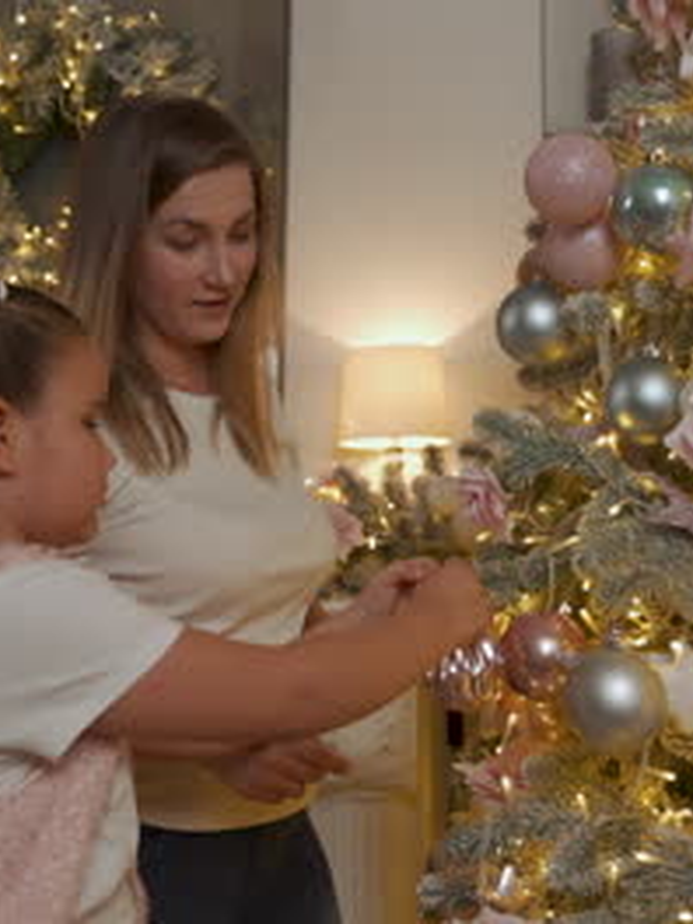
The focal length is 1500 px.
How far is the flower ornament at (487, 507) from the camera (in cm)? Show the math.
Edge pixels: (476, 465), (490, 539)
Actual size: about 8.1 cm
Apparent size = sqrt((490 - 476)^2 + (539 - 465)^2) = 75 px
Depth = focal length * actual size / apparent size = 1500 * 8.1 / 75 = 162.0 cm
